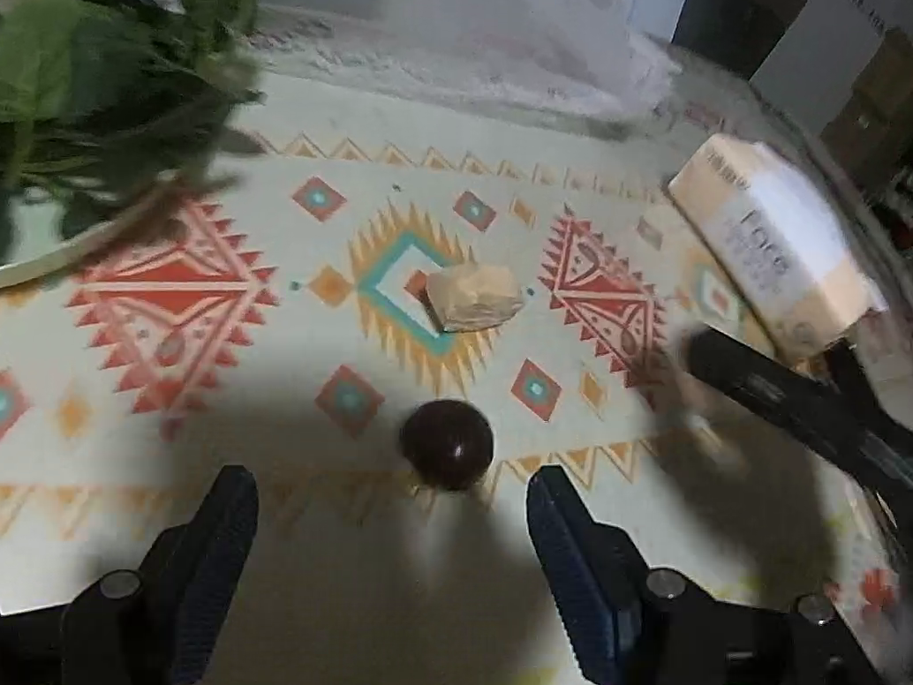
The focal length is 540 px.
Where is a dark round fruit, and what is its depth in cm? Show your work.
Position in the image: (446, 443)
Edge pixels: (397, 445), (494, 445)
Apparent span = 494 - 397 = 97 px
Actual span ≈ 3.0 cm
Distance from the camera = focal length · actual span / apparent span = 540 · 3.0 / 97 = 16.7 cm
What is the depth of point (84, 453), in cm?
13.5
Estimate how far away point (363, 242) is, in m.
0.21
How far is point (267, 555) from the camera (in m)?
0.14
